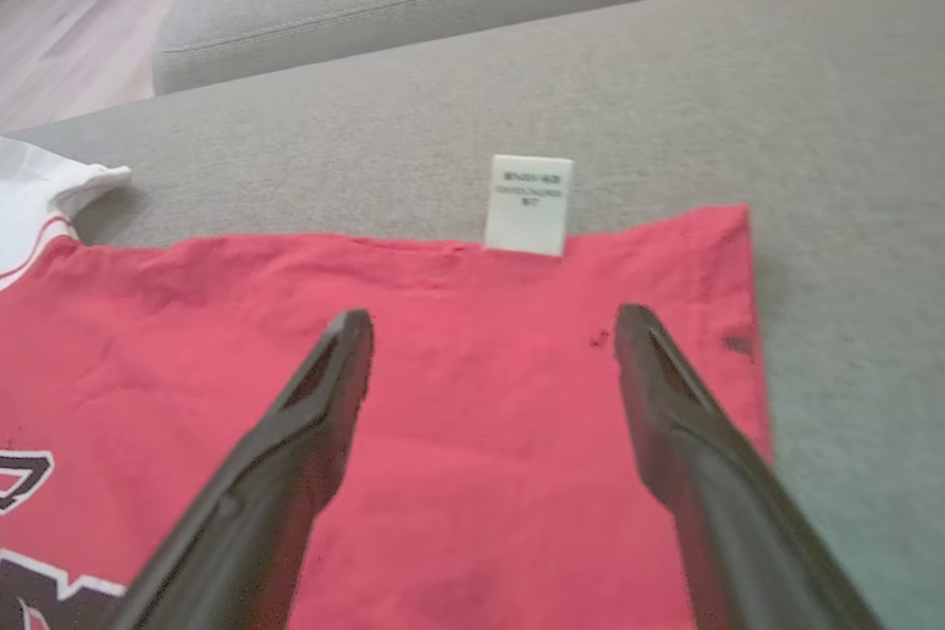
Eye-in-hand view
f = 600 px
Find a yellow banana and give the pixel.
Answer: Not in this picture
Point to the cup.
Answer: Not in the image
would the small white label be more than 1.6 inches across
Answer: No
